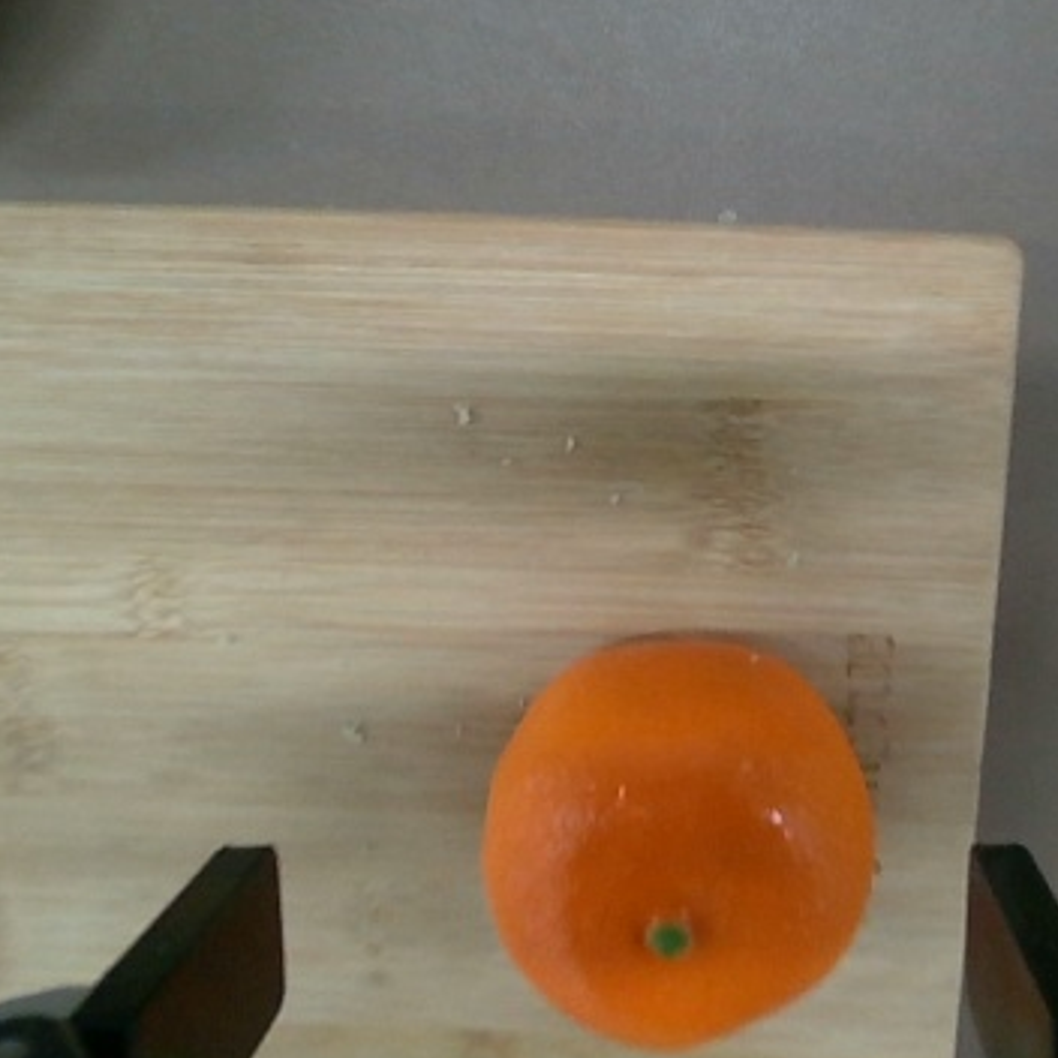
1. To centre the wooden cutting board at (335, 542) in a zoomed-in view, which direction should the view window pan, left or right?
Left.
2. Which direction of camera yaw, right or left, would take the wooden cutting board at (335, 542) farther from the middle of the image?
Right.
